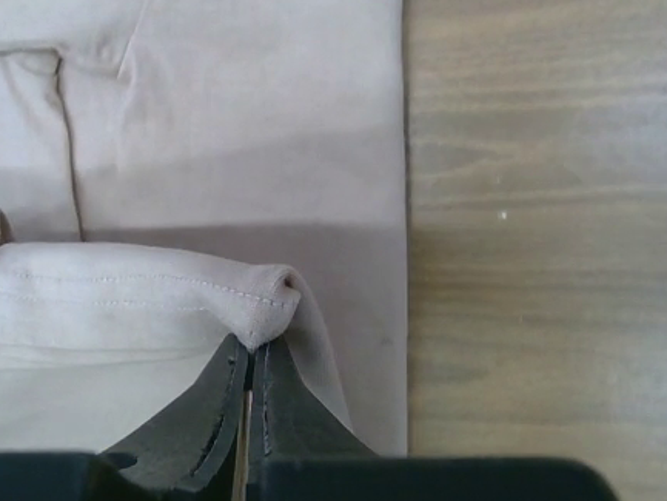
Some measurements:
### What's the depth of pixel (71, 70) in this frame (inches)? Return JSON.
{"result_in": 9.1}

### Out of pixel (638, 111) and pixel (96, 134), which one is the farther away? Return JSON.
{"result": "pixel (96, 134)"}

### distance camera pixel (67, 150)
Give it in inches. Return JSON.
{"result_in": 9.3}

### What's the length of the vector from pixel (71, 70) to pixel (593, 179) (inches)? Return JSON.
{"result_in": 7.6}

### Determine whether pixel (593, 179) is positioned at a distance of less than 10 inches from the camera. Return JSON.
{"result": true}

### Estimate the distance from the camera to pixel (553, 310). Give it in inches. Return JSON.
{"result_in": 7.8}

### How far is pixel (40, 406) from me, looking through this camera (inches)? Return JSON.
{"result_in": 9.0}

